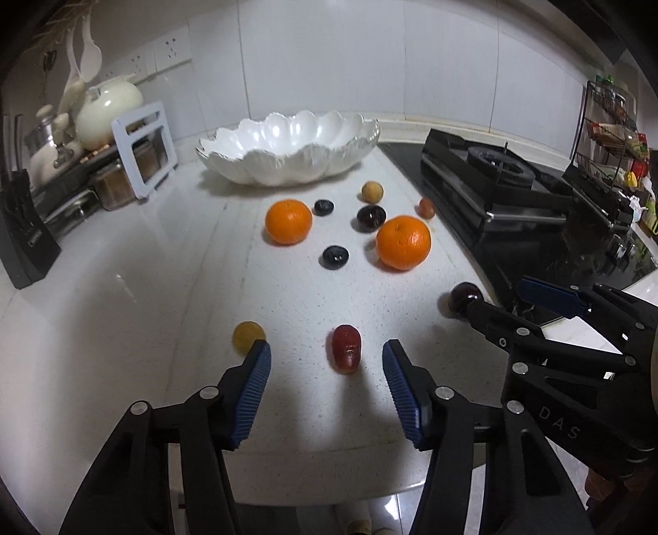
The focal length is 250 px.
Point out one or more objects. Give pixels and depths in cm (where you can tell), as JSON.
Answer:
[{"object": "counter", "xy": [123, 313], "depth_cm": 18.8}, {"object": "bowl", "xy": [288, 148]}]

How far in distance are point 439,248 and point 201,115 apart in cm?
53.9

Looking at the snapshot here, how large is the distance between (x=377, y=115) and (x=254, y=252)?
447 mm

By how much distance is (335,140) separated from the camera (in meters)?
0.420

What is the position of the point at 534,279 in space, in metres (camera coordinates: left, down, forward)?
(-0.145, 0.000, 0.133)

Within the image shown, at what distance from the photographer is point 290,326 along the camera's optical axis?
17.7 cm

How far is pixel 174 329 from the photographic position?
17.6 centimetres

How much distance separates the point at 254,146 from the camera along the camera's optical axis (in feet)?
1.350

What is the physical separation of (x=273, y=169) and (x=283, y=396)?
237 millimetres

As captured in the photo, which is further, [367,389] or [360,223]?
[360,223]

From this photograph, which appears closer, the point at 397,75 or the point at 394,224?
the point at 394,224

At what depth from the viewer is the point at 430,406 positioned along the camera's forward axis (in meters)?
0.068

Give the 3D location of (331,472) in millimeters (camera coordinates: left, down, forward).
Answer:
(-3, 105, 108)

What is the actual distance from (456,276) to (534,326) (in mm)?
117

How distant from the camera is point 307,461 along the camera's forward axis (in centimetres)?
11.3

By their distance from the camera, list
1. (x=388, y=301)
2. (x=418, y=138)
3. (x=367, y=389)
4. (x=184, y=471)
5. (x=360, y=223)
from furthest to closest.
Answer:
1. (x=418, y=138)
2. (x=360, y=223)
3. (x=388, y=301)
4. (x=367, y=389)
5. (x=184, y=471)

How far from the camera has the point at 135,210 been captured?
1.126 ft

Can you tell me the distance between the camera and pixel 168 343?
167 millimetres
